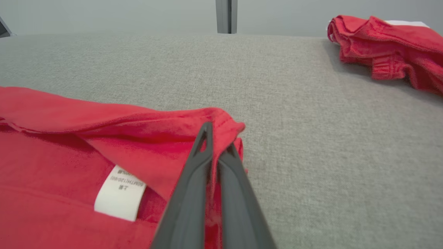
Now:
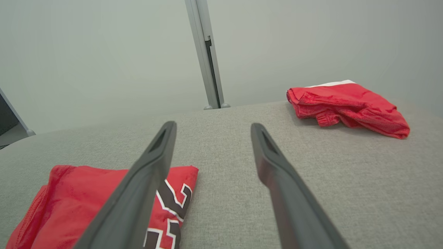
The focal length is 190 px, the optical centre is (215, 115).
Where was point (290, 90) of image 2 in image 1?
[338, 18]
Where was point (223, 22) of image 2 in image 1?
out of view
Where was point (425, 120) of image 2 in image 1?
out of view
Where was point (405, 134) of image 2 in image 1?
out of view
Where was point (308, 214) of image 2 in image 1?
on the gripper
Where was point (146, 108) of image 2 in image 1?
[141, 25]
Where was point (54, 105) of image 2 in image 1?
[35, 5]
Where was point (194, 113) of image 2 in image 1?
[194, 33]
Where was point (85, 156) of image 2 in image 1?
[39, 65]
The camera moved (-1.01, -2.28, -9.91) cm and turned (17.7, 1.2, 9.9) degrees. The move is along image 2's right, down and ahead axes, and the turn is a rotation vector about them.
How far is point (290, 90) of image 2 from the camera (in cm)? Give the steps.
In image 1: (338, 18)
Lens distortion: small
Corrected for the turn = (338, 18) rotated by (-17.7, -1.2, -9.9) degrees = (308, 68)
Parallax in y = 68 - 90 = -22 px
Pixels from centre = 68 - 115 = -47 px
Depth = (focal length * move down - pixels from centre * move ahead) / parallax = (190 * (-2.28) - (-47) * (-9.91)) / (-22) = (-433.2 - 465.77) / (-22) = -898.97 / (-22) = 40.9 cm
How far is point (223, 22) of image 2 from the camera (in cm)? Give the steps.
In image 1: out of view, so can't triangulate
Depth by eye: about 63.4 cm
